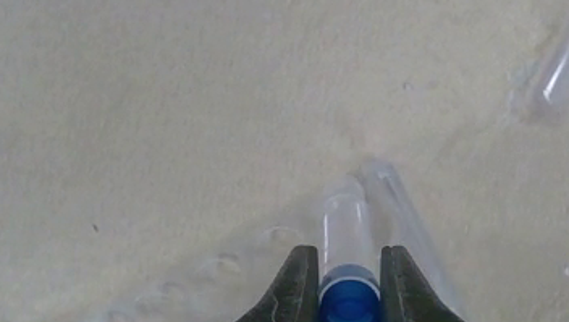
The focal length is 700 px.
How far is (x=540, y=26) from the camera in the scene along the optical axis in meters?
0.22

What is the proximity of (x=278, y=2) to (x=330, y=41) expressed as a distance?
20mm

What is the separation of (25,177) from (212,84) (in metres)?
0.06

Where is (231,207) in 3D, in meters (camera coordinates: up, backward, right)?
(-0.015, -0.221, -0.016)

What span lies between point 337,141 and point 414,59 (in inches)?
1.40

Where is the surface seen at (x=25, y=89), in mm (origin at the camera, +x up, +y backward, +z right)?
(21, -220, -77)

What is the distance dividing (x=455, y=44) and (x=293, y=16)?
0.05 metres

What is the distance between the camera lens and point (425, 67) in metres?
0.22

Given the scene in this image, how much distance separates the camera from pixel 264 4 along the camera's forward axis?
219mm

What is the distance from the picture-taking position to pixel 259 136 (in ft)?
0.72

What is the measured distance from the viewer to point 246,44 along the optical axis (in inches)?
8.63

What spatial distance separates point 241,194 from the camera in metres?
0.22

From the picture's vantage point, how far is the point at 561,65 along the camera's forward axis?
218 mm

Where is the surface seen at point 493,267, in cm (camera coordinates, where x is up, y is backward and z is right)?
(-3.5, -22.2, 6.8)

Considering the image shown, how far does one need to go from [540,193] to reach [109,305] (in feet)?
0.46

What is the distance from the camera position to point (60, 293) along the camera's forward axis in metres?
0.22

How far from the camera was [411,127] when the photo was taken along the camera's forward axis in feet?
0.72

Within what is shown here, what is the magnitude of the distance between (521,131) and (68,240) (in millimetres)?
146
